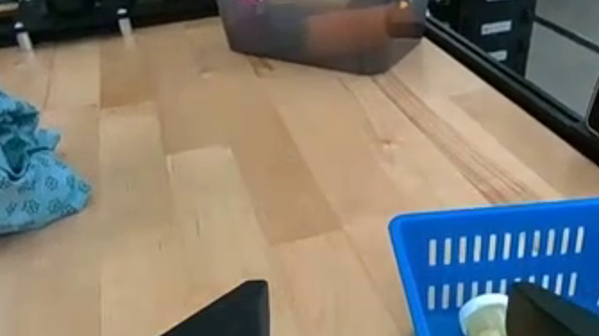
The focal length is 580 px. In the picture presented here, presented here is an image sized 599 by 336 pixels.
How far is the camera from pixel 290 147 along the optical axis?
471mm

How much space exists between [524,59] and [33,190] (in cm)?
70.9

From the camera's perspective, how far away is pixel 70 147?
50.0 centimetres

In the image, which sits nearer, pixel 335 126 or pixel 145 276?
pixel 145 276

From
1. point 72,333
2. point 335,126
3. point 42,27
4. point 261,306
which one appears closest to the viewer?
point 261,306

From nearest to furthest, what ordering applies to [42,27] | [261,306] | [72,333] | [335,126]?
1. [261,306]
2. [72,333]
3. [335,126]
4. [42,27]

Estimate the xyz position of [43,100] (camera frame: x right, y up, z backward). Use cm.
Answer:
(-25.8, 6.7, -60.2)

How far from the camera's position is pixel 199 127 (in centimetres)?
51.2

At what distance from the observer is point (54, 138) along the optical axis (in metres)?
0.466

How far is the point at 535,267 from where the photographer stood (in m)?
0.289

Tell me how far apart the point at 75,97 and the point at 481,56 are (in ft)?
1.347

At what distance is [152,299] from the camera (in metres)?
0.341

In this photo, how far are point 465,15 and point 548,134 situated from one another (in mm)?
388

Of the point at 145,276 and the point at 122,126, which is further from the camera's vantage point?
the point at 122,126

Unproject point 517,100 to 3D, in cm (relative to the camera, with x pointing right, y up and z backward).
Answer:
(19.3, 5.9, -50.4)

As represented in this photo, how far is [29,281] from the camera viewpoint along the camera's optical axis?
0.363 meters

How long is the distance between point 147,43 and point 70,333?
452mm

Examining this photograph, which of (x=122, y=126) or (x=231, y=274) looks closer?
(x=231, y=274)

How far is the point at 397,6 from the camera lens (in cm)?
56.7

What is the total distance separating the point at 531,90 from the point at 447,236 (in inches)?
11.02

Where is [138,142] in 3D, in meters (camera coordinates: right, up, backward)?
(-0.136, 0.021, -0.502)

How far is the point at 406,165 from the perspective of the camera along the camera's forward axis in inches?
17.06

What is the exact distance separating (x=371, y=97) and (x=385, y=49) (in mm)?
69
